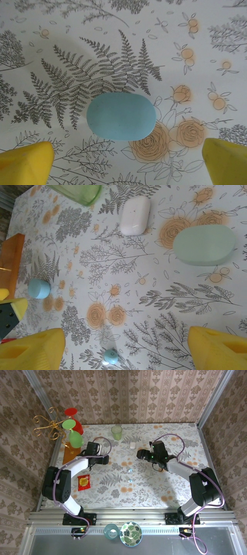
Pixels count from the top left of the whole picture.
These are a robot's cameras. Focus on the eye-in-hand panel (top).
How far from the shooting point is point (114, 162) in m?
0.144

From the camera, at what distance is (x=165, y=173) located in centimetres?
14.2

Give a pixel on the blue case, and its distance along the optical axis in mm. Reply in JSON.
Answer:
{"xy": [120, 117], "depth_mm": 124}

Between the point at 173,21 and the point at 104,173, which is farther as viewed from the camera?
the point at 173,21

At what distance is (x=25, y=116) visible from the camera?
5.96 inches

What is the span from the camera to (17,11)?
16.9 cm

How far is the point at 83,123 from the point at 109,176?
5.7cm

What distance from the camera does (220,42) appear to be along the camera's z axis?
0.162 meters

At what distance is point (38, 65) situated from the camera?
0.523 feet

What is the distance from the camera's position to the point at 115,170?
0.143 meters

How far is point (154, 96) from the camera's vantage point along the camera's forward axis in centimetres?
15.4

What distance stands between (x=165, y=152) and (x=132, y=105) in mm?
61

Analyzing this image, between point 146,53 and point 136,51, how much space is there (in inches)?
0.43

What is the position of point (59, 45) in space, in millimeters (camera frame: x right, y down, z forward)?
(-71, -51, 163)

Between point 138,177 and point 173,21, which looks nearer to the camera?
point 138,177

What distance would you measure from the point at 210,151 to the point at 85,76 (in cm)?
12.6

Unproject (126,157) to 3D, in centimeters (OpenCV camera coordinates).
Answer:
(0.2, 6.3, 14.5)
